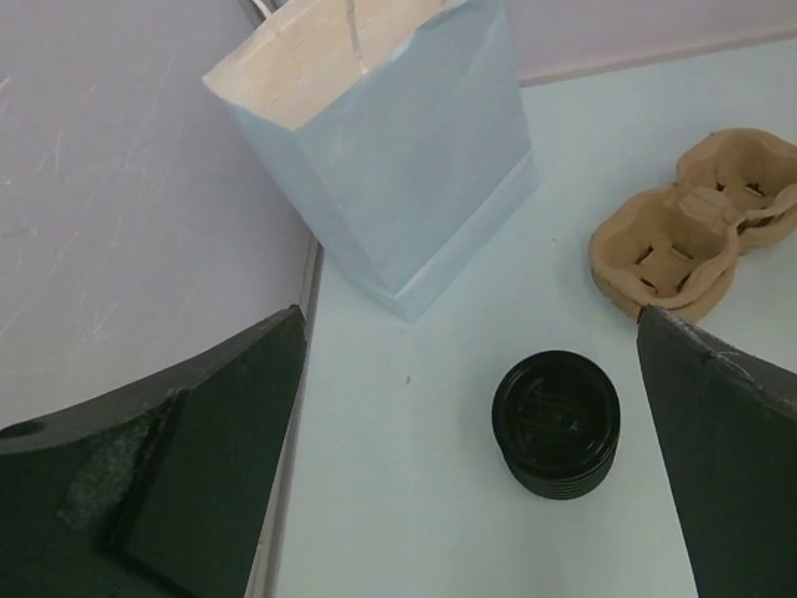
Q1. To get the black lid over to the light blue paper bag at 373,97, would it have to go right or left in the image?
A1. Left.

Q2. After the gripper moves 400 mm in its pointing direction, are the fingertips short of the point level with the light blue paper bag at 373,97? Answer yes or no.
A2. No.

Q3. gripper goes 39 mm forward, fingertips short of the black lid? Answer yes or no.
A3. Yes.

